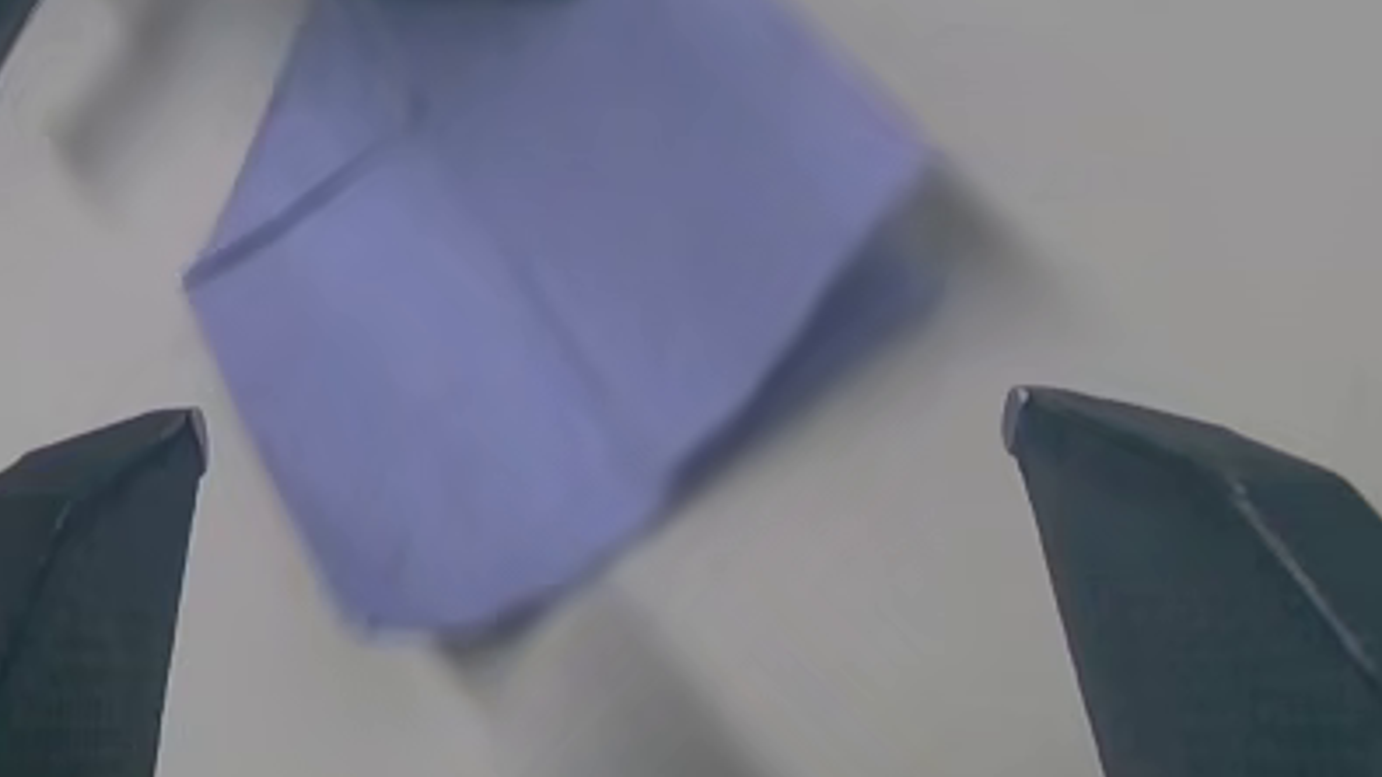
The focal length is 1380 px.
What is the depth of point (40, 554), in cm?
7.3
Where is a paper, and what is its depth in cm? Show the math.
Location: (540, 243)
Endpoints: (258, 446), (790, 7)
Apparent size = √((790 − 258)² + (446 − 7)²) = 690 px
Actual size ≈ 8.3 cm
Distance from the camera = focal length × actual size / apparent size = 1380 × 8.3 / 690 = 16.6 cm
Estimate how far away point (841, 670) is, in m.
0.127
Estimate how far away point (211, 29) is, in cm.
21.7
